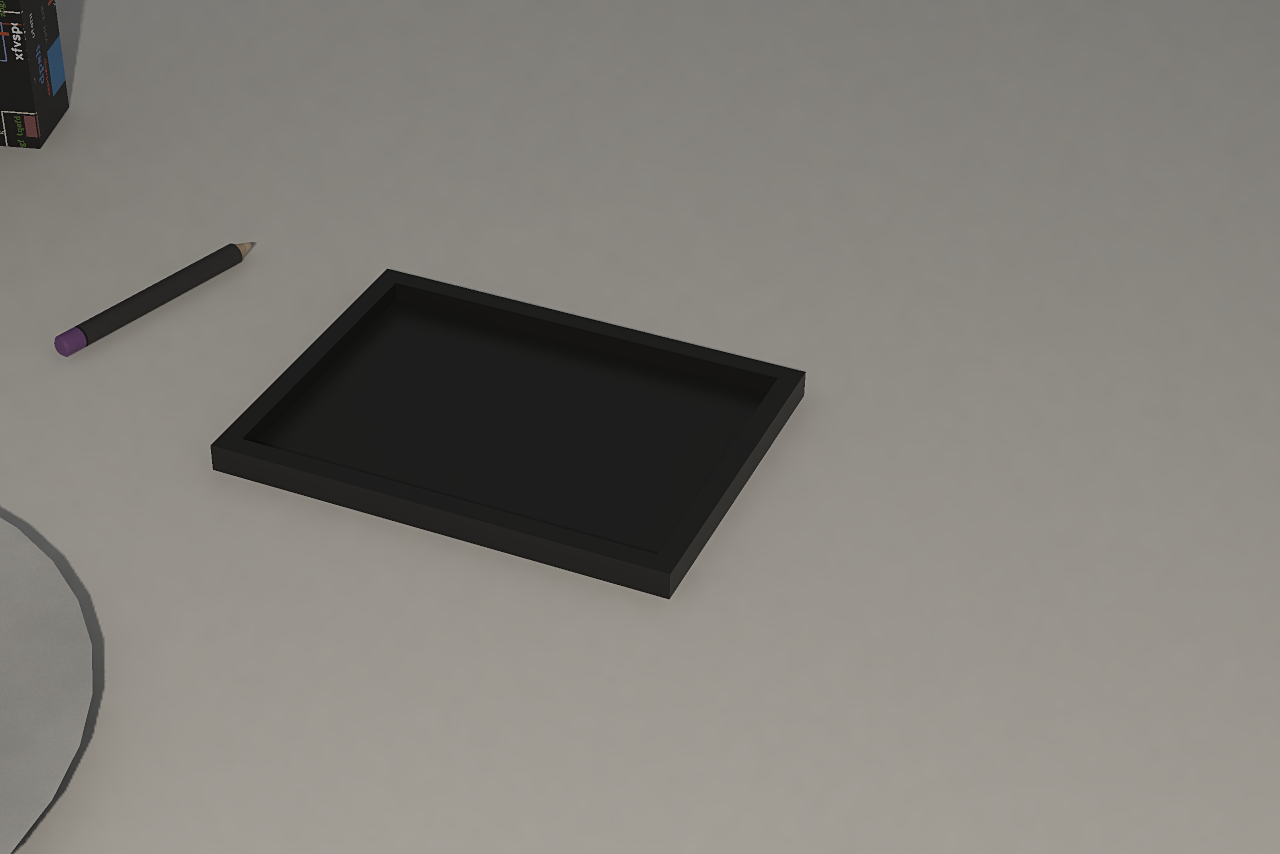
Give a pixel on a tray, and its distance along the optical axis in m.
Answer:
(517, 429), 0.813 m

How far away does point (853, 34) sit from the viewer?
3.541 ft

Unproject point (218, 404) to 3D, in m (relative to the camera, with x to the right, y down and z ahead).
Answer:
(-0.147, -0.008, 0.827)

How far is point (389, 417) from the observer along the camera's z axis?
0.817m

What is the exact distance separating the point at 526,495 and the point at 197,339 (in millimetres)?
156

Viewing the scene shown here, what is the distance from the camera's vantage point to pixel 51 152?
0.974m

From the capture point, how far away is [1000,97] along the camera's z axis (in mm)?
1031

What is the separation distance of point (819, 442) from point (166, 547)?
22.4cm

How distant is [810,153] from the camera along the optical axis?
986 mm

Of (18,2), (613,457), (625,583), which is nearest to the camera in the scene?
(625,583)

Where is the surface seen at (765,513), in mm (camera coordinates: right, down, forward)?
(41, 29, 782)

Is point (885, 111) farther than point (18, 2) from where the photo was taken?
Yes

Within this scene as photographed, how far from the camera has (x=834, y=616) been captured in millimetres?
739

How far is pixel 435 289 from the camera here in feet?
2.864

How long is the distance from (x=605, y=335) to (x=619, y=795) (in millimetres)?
225

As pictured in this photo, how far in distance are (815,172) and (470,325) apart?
7.24 inches

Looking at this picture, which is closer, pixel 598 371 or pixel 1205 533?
pixel 1205 533

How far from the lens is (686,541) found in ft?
2.467
